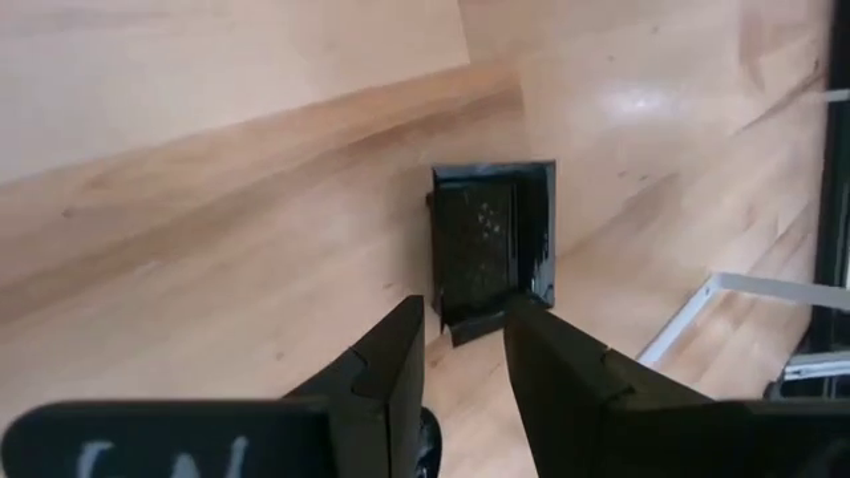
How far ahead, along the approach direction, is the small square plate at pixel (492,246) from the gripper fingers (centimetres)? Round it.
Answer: roughly 6cm
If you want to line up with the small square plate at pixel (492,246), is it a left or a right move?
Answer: right
